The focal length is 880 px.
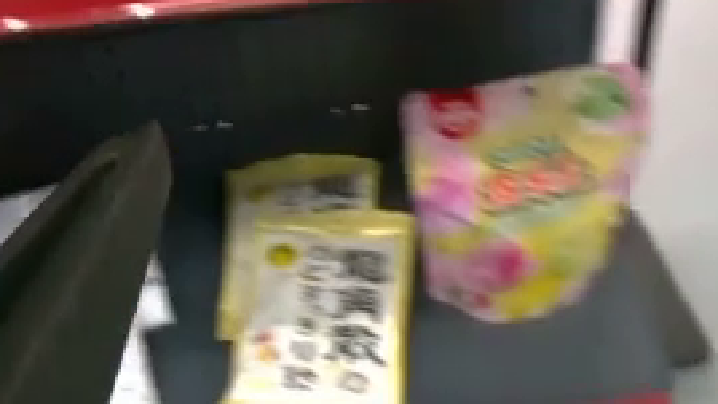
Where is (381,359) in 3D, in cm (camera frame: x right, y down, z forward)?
(1.8, 12.0, 67.4)

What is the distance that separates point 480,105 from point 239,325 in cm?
26.8

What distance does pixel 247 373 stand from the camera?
26.24 inches

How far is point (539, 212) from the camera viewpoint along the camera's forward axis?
65.0 centimetres

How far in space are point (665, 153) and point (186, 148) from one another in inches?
44.48

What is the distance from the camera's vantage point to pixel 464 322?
0.72m

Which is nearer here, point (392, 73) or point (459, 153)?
point (459, 153)

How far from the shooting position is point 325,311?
701 mm

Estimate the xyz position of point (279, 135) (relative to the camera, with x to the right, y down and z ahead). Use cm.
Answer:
(-7.4, -6.4, 84.6)

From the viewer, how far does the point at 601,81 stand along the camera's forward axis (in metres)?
0.61

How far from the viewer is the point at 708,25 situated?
1936 millimetres

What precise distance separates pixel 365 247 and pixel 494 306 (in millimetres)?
121

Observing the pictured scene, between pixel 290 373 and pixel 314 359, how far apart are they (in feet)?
0.07

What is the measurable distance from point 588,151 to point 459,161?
0.311ft

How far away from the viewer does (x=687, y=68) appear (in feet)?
6.08

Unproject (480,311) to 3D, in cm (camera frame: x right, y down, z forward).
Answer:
(10.0, 8.9, 71.7)

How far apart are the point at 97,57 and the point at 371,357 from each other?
0.36m

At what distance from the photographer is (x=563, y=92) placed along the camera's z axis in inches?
23.82

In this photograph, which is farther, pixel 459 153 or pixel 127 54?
pixel 127 54

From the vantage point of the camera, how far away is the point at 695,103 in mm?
1776
